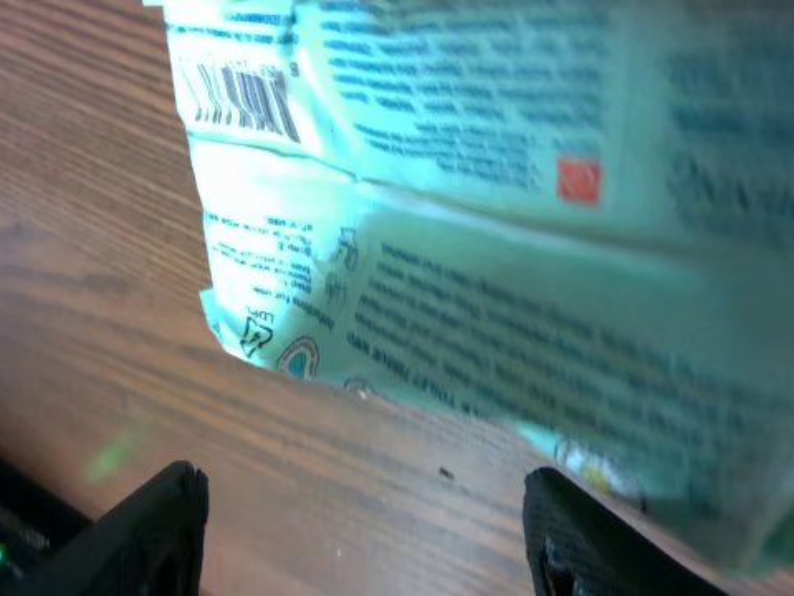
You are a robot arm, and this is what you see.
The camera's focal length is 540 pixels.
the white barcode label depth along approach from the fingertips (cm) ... 1.9
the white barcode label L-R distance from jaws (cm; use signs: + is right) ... -2.2
